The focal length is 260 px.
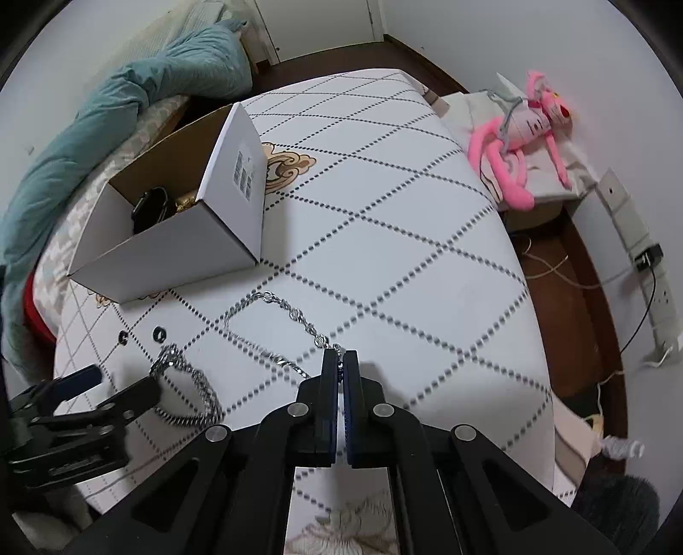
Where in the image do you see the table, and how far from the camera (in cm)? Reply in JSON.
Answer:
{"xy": [384, 239], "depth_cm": 16.6}

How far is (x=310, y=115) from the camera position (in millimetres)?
245

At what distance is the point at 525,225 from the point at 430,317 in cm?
57.6

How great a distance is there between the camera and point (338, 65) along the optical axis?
1.232m

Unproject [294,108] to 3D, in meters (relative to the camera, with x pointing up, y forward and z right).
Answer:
(0.221, 0.261, -0.055)

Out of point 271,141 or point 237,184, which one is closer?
point 237,184

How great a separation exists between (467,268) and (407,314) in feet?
0.157

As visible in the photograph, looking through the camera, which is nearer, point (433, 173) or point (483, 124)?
point (433, 173)

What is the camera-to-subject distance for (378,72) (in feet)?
0.892

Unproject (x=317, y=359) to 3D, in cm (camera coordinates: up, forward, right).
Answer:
(-3.9, 14.5, -1.2)

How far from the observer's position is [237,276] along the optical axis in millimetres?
178

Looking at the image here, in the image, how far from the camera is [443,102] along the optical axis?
34.3 centimetres

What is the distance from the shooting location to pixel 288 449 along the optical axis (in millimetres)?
64

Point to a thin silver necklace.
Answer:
(273, 316)

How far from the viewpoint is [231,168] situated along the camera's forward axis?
0.145 metres

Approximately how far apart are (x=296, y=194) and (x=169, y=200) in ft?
0.438

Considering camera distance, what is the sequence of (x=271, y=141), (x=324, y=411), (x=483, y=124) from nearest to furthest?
(x=324, y=411)
(x=271, y=141)
(x=483, y=124)

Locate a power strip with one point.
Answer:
[663, 300]

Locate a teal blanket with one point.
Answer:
[107, 115]

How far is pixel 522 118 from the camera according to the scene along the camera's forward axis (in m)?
0.414

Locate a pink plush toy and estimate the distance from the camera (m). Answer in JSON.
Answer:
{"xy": [521, 141], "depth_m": 0.452}

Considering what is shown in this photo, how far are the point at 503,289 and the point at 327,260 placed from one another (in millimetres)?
112
